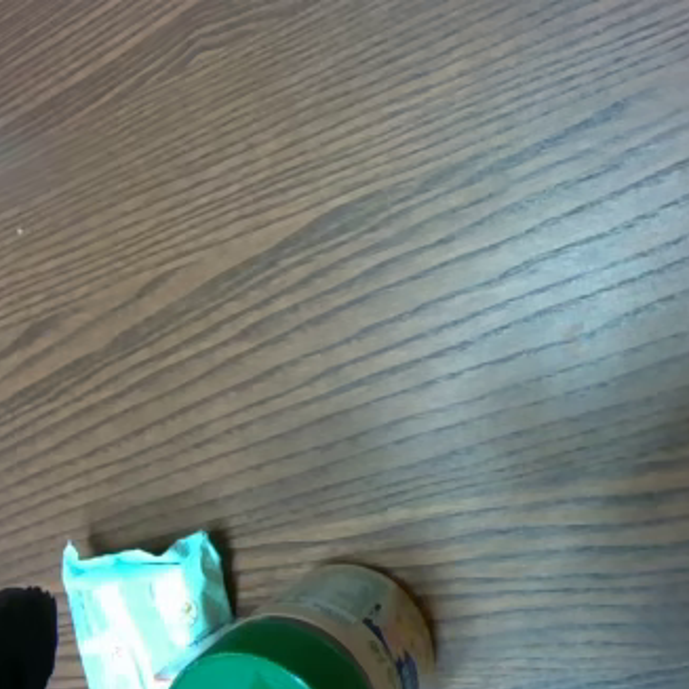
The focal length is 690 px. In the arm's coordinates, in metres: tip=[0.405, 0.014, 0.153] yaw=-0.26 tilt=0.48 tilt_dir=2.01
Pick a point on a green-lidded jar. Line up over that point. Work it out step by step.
Green-lidded jar: at (306, 687)
Where the gripper would land: (525, 446)
Error right in the picture ≈ -0.048 m
Error up in the picture ≈ -0.057 m
Picture right, in the arm's axes = (cos(yaw), sin(yaw)) = (cos(-0.26), sin(-0.26)) = (0.966, -0.257)
Picture up, in the arm's axes = (-sin(yaw), cos(yaw)) = (0.257, 0.966)
Move = error right × picture right + error up × picture up = -0.048 × (0.966, -0.257) + (-0.057) × (0.257, 0.966) = (-0.061, -0.043) m
Target = tip + move = (0.405, 0.014) + (-0.061, -0.043) = (0.344, -0.029) m
Length of the move = √((-0.061)² + (-0.043)²) = 0.075 m
Lined up to begin with (within 0.02 m)? 0.075 ≥ 0.02, so no
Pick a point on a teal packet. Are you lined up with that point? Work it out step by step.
Teal packet: at (150, 609)
Where the gripper would land: (525, 446)
Error right in the picture ≈ -0.143 m
Error up in the picture ≈ -0.071 m
Picture right, in the arm's axes = (cos(yaw), sin(yaw)) = (cos(-0.26), sin(-0.26)) = (0.966, -0.257)
Picture up, in the arm's axes = (-sin(yaw), cos(yaw)) = (0.257, 0.966)
Move = error right × picture right + error up × picture up = -0.143 × (0.966, -0.257) + (-0.071) × (0.257, 0.966) = (-0.156, -0.032) m
Target = tip + move = (0.405, 0.014) + (-0.156, -0.032) = (0.249, -0.018) m
Length of the move = √((-0.156)² + (-0.032)²) = 0.159 m
Lined up (within 0.02 m)? 0.159 ≥ 0.02, so no
